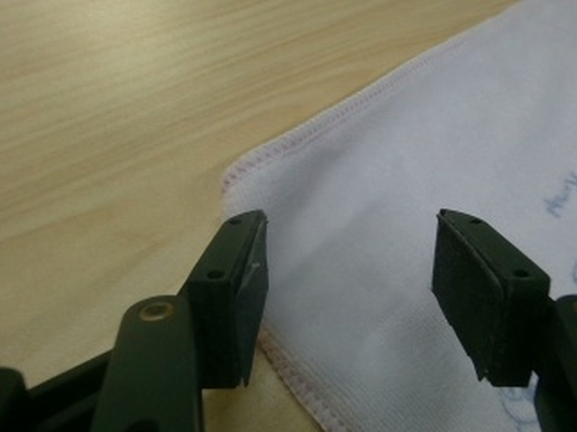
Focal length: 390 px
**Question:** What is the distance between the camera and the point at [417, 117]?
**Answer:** The depth is 16.0 centimeters.

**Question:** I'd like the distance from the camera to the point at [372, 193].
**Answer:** It's 12.8 centimeters away.

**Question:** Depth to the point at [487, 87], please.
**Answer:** The camera is 17.5 centimeters from the point at [487, 87].

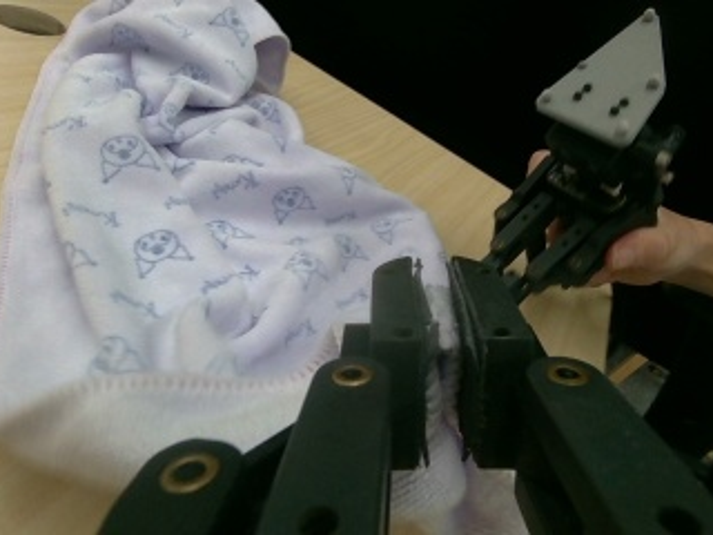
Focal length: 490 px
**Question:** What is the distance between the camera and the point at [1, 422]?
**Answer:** The depth is 15.5 centimeters.

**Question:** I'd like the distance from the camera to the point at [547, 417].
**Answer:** It's 6.0 centimeters away.

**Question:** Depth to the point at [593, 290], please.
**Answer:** The camera is 42.7 centimeters from the point at [593, 290].

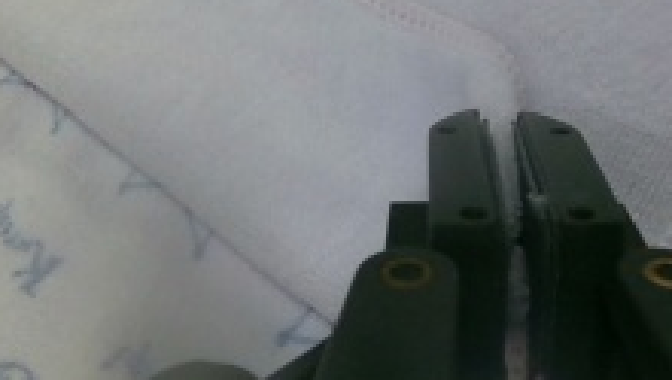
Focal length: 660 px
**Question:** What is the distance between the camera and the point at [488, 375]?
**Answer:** The depth is 7.8 centimeters.

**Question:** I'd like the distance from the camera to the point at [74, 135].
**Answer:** It's 15.7 centimeters away.

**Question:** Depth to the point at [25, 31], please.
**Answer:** The camera is 17.2 centimeters from the point at [25, 31].

